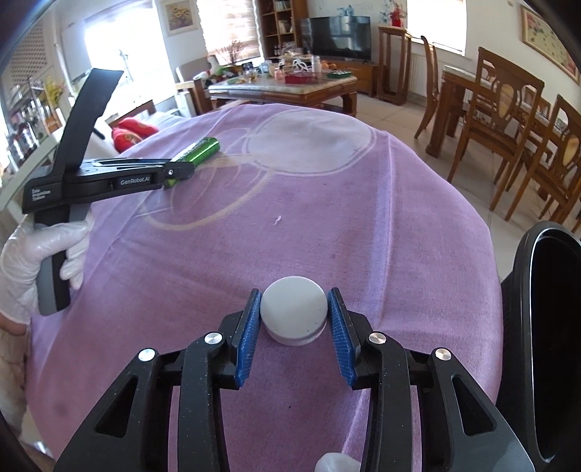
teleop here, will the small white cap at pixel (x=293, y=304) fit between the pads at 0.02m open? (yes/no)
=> no
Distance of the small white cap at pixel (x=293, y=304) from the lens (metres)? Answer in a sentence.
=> In this image, the depth of the small white cap at pixel (x=293, y=304) is roughly 0.110m.
